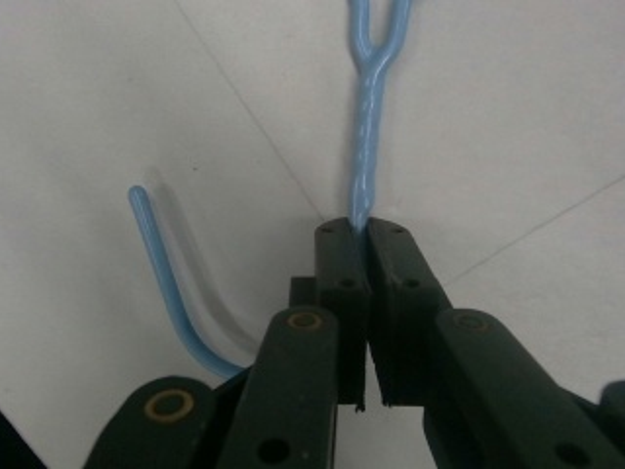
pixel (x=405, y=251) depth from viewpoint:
81 millimeters
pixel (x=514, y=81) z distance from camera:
100 millimeters
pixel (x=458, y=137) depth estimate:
103 millimeters
